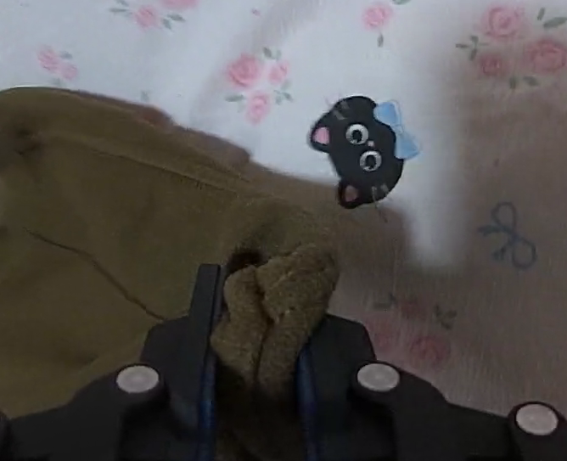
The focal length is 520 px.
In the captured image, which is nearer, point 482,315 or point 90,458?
point 90,458

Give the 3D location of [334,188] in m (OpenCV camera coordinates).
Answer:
(0.016, -0.013, 0.162)

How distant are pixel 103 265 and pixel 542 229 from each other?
16.5 centimetres

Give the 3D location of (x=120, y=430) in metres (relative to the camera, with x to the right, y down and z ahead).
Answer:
(-0.023, 0.030, 0.070)

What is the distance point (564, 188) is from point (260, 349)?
8.6cm

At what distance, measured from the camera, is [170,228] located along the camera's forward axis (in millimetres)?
188

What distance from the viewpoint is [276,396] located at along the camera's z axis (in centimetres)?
9.6

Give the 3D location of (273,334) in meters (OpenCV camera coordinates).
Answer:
(-0.002, 0.020, 0.097)

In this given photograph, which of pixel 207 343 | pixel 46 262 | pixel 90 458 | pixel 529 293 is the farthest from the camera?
pixel 46 262

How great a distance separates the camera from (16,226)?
241 mm

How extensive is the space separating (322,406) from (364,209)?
3.35 inches

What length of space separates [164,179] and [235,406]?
0.108 metres

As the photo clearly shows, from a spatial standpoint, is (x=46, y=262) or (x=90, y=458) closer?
(x=90, y=458)

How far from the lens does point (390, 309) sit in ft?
0.502

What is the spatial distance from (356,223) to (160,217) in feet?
0.242

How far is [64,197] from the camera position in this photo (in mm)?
219

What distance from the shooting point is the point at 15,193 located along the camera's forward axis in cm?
23.7

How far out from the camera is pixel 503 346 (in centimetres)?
13.2

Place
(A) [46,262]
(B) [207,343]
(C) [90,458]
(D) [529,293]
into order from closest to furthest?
(C) [90,458] → (B) [207,343] → (D) [529,293] → (A) [46,262]

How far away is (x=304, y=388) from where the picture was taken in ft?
0.283

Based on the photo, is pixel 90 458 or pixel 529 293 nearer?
pixel 90 458

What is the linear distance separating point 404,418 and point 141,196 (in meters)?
0.147

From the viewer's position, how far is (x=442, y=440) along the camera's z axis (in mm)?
68
